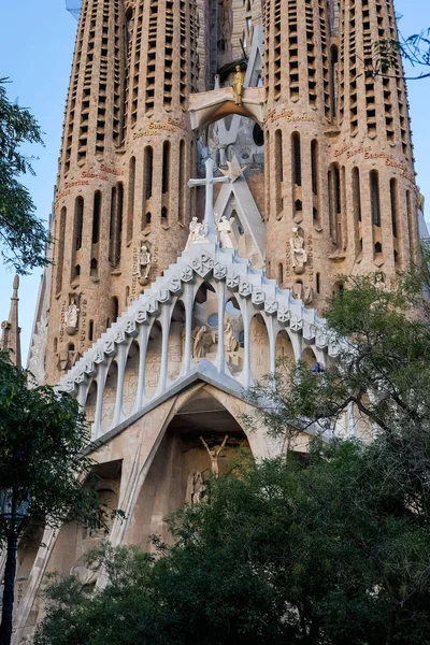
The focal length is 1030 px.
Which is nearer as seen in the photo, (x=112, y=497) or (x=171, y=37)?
(x=112, y=497)

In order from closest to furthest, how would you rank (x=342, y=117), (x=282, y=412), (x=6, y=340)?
(x=282, y=412), (x=342, y=117), (x=6, y=340)

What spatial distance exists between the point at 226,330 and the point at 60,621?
28.5 ft

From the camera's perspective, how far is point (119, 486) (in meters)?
22.2

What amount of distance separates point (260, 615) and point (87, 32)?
2068 centimetres

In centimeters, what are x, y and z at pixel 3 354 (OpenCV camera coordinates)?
(-225, 34, 1098)

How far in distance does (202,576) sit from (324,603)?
1665mm

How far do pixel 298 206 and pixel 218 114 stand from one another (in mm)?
4076

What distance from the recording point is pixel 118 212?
26578 millimetres

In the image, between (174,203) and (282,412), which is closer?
(282,412)

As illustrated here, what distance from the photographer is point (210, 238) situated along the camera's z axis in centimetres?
2202

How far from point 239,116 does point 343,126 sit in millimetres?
5322

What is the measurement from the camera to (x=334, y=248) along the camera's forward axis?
2467cm

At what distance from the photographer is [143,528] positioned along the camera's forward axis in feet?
69.1

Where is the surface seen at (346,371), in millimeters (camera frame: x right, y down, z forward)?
(1437, 534, 11266)

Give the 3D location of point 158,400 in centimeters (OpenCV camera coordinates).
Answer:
(-115, 159, 2105)

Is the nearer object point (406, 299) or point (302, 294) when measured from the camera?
point (406, 299)

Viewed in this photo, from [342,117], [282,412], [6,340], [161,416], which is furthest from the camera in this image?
[6,340]

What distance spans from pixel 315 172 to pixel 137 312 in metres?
6.44

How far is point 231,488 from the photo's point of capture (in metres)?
13.5

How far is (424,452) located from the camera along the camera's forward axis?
10164 mm

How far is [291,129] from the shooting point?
25562mm

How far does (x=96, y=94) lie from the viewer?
27.3 m
